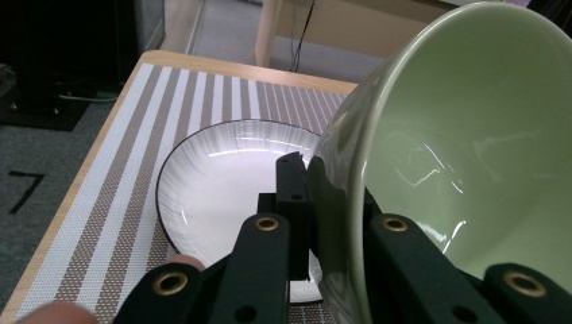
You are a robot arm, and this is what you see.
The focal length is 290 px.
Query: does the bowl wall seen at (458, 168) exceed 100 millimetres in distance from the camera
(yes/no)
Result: yes
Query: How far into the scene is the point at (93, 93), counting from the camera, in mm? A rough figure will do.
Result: 1306 millimetres
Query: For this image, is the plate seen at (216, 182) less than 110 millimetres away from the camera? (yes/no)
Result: no
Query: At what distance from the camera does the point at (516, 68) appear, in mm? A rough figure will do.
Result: 121 millimetres
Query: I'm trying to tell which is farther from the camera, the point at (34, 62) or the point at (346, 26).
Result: the point at (346, 26)
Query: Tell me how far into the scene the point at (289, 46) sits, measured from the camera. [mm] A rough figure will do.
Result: 1697 millimetres
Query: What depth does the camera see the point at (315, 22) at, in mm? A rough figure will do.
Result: 1482 millimetres
